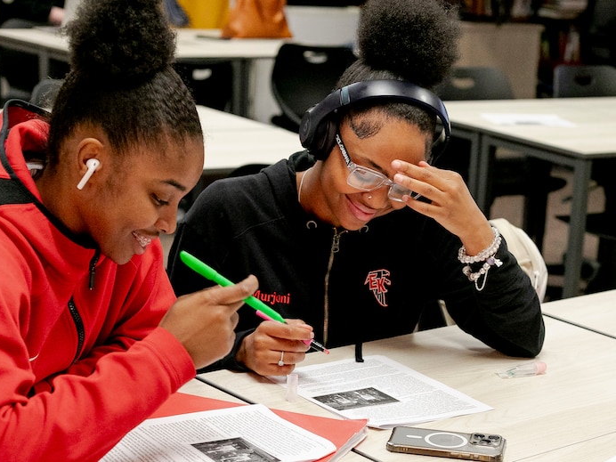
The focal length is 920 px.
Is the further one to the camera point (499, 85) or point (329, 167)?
point (499, 85)

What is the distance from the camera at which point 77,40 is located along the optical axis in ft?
3.62

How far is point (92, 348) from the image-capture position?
137 centimetres

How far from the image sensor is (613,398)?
4.71 feet

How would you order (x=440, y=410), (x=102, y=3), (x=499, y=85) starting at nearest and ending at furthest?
(x=102, y=3), (x=440, y=410), (x=499, y=85)

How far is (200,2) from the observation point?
573cm

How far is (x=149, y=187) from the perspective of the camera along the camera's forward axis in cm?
111

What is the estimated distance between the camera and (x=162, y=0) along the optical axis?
1.17 meters

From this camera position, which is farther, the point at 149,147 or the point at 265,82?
the point at 265,82

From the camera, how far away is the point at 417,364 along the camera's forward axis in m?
1.57

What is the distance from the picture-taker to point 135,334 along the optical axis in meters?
1.38

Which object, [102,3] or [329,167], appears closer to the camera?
[102,3]

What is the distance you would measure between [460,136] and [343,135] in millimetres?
2105

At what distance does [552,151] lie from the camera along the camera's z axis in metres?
3.17

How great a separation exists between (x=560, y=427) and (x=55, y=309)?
725 millimetres

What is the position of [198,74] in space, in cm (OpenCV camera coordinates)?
(-57, -82, 480)

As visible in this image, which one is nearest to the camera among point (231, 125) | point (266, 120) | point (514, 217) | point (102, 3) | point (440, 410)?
point (102, 3)

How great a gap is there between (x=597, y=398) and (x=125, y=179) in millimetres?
818

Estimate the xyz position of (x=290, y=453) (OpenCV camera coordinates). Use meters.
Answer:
(-0.02, 0.28, 1.18)

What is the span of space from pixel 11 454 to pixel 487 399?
75 centimetres

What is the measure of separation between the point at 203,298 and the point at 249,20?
4323mm

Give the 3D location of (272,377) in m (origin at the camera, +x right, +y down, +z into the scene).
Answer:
(-0.06, 0.24, 1.47)

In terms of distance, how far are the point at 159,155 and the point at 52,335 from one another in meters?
0.32
